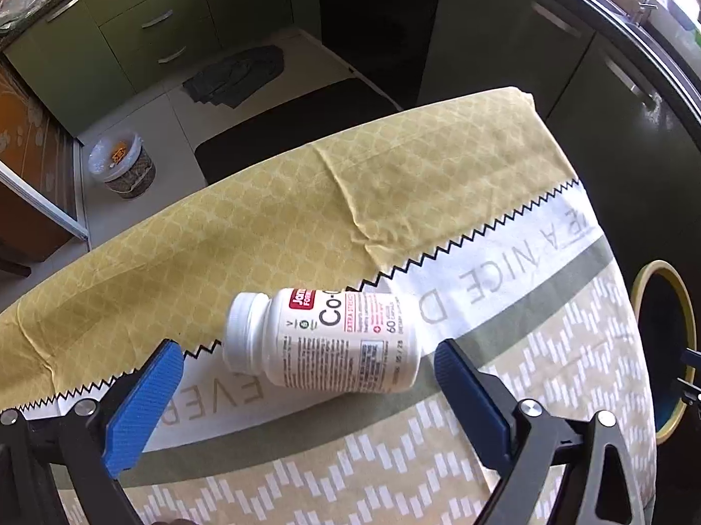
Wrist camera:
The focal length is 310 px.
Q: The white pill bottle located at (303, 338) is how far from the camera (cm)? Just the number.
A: 12
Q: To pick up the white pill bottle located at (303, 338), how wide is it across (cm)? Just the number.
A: 4
